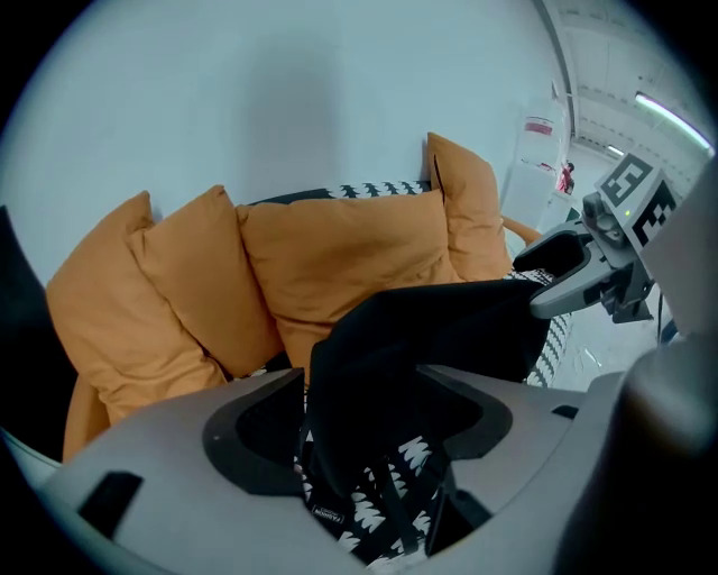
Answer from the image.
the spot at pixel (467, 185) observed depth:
41.6 cm
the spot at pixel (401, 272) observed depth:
33.8 cm
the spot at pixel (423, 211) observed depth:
36.9 cm
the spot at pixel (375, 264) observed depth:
30.7 cm
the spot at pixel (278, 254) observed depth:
25.3 cm
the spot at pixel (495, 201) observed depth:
47.8 cm
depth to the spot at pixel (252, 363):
30.3 cm
